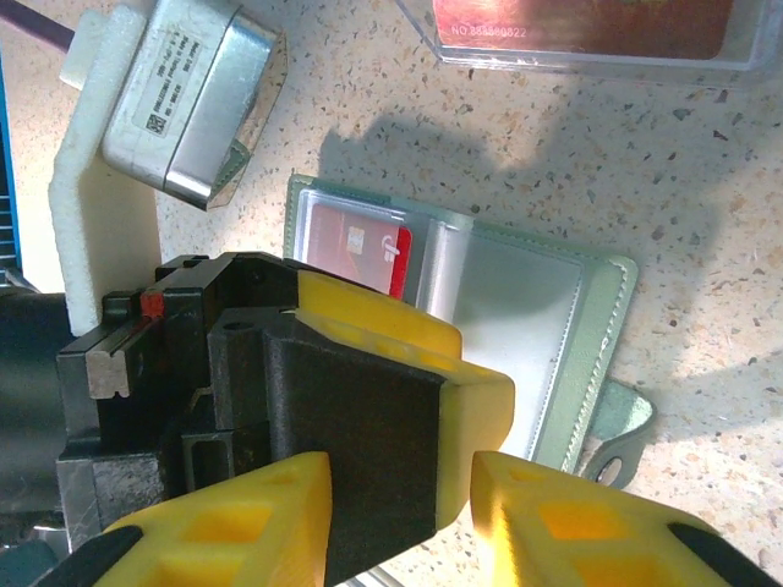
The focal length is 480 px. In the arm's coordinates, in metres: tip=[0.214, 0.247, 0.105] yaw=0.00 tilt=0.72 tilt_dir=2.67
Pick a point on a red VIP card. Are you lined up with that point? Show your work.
Red VIP card: pixel (673, 29)
Where the gripper would land if it went straight down: (413, 467)
Error right in the image ≈ 0.028 m
Error up in the image ≈ 0.099 m
Image right, in the arm's axes = (cos(yaw), sin(yaw)) = (cos(0.00), sin(0.00)) = (1.000, 0.000)
Image up, in the arm's axes = (-sin(yaw), cos(yaw)) = (0.000, 1.000)
Move = error right × image right + error up × image up = 0.028 × (1.000, 0.000) + 0.099 × (0.000, 1.000) = (0.028, 0.099) m
New position = tip + move = (0.214, 0.247) + (0.028, 0.099) = (0.242, 0.346) m
Length of the move = √(0.028² + 0.099²) = 0.103 m
Lined up (within 0.02 m)? 0.103 ≥ 0.02, so no
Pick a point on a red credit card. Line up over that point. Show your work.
Red credit card: pixel (365, 250)
Where the gripper would land if it went straight down: (413, 467)
Error right in the image ≈ -0.080 m
Error up in the image ≈ 0.038 m
Image right, in the arm's axes = (cos(yaw), sin(yaw)) = (cos(0.00), sin(0.00)) = (1.000, 0.000)
Image up, in the arm's axes = (-sin(yaw), cos(yaw)) = (0.000, 1.000)
Move = error right × image right + error up × image up = -0.080 × (1.000, 0.000) + 0.038 × (0.000, 1.000) = (-0.080, 0.038) m
New position = tip + move = (0.214, 0.247) + (-0.080, 0.038) = (0.134, 0.285) m
Length of the move = √((-0.080)² + 0.038²) = 0.089 m
Lined up already (within 0.02 m)? 0.089 ≥ 0.02, so no
